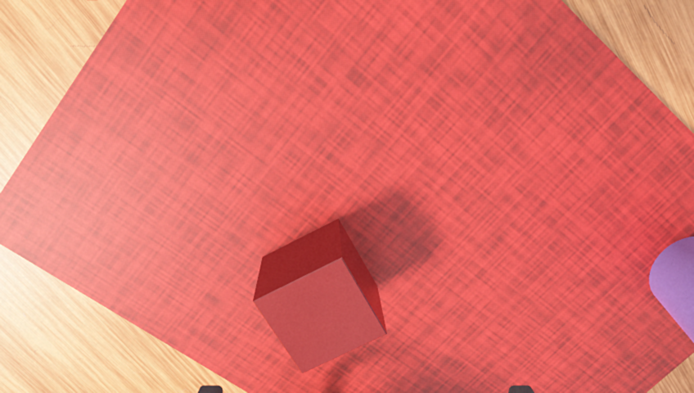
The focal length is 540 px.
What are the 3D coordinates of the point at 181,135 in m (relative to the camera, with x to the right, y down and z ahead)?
(-0.089, -0.033, 0.289)

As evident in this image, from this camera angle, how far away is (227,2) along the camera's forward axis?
26.7 cm

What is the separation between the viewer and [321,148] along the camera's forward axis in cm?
29.5

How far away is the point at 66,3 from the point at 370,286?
0.212 m

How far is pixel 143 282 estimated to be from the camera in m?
0.318

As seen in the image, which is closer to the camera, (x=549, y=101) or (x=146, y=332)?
(x=549, y=101)

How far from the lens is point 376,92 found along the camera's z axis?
0.286 m

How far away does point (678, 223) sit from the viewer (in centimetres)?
32.2

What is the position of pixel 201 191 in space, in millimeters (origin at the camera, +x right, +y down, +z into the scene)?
(-81, -2, 300)

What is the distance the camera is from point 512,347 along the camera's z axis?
1.137 ft

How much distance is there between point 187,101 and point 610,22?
0.738 ft

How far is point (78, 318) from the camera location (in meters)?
0.327

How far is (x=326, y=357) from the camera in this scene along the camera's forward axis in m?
0.282

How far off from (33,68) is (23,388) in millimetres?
203

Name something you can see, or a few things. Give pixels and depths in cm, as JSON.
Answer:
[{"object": "block", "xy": [319, 297], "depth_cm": 27.0}]

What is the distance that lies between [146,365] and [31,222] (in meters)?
0.112

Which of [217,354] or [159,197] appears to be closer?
[159,197]
